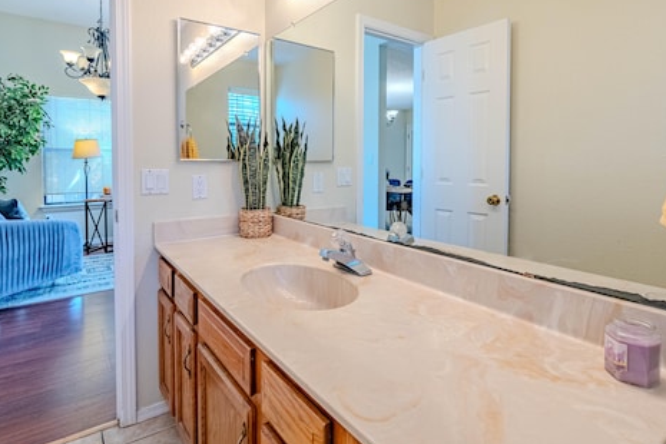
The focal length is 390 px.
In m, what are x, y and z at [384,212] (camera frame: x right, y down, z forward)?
(0.20, -0.04, 1.53)

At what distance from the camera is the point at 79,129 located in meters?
5.08

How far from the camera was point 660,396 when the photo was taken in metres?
0.69

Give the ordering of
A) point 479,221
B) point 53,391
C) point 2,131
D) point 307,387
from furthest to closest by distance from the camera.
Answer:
1. point 2,131
2. point 53,391
3. point 479,221
4. point 307,387

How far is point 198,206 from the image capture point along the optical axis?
1995 mm

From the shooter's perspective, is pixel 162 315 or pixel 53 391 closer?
pixel 162 315

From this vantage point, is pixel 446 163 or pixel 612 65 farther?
pixel 446 163

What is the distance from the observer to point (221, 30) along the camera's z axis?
1.95 metres

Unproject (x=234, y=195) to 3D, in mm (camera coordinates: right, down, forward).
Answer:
(-528, -148, 2099)

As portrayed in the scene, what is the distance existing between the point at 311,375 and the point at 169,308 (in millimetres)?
1148

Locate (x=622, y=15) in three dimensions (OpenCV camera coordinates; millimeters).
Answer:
(594, -427, 787)

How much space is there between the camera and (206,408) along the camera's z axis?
1.34 meters

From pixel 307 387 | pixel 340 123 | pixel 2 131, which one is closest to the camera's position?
pixel 307 387

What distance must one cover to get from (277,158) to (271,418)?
1.43 meters

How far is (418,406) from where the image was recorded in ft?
2.15

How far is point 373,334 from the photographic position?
3.00 ft

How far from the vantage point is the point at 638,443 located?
22.7 inches

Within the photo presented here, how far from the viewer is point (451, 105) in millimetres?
1202

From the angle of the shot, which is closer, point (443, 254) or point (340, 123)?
point (443, 254)

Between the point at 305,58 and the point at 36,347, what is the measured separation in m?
2.55

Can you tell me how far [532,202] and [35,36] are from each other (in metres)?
5.83

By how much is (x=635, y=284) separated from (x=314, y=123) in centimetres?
144

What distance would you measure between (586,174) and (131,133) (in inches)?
68.6
